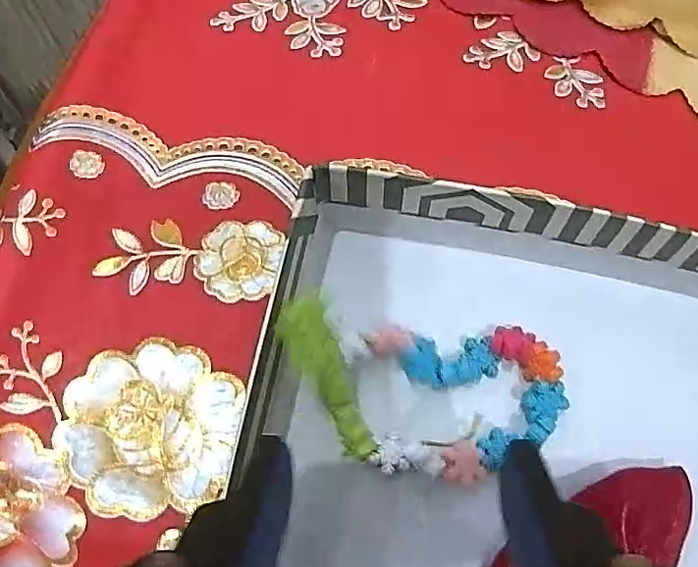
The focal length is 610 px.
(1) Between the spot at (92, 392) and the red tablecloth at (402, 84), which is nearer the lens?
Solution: The nearer one is the spot at (92, 392).
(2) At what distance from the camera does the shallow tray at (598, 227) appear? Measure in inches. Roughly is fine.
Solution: It's about 6 in away.
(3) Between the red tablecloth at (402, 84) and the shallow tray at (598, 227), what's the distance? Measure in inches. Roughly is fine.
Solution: Straight line: 4 in.
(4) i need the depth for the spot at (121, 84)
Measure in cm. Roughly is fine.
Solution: Approximately 21 cm.
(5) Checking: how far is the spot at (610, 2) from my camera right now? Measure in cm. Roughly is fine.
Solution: 22 cm.
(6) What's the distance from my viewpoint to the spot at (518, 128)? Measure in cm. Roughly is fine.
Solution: 21 cm from the camera.
